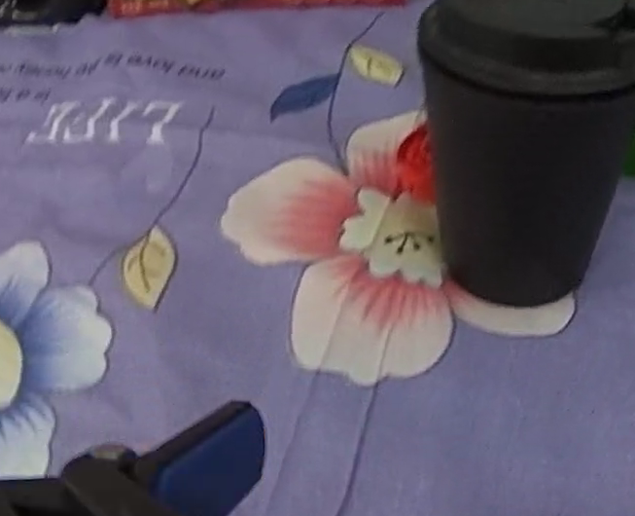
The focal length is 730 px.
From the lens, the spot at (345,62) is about 431 mm away.
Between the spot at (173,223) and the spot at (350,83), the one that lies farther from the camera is the spot at (350,83).
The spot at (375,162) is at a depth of 359 mm.
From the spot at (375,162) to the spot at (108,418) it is 180 mm.
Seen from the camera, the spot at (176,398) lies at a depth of 268 mm.
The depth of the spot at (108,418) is 266 mm.
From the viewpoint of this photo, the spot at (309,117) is 393 mm away.
